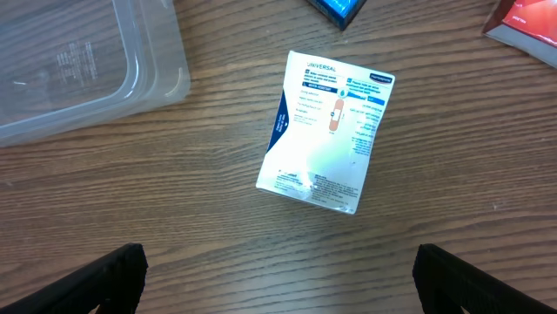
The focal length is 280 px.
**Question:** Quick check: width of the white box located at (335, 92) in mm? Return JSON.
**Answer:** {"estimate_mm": 73}

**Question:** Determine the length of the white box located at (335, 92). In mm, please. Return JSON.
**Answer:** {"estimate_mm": 106}

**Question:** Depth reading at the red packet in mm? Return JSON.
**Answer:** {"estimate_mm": 194}

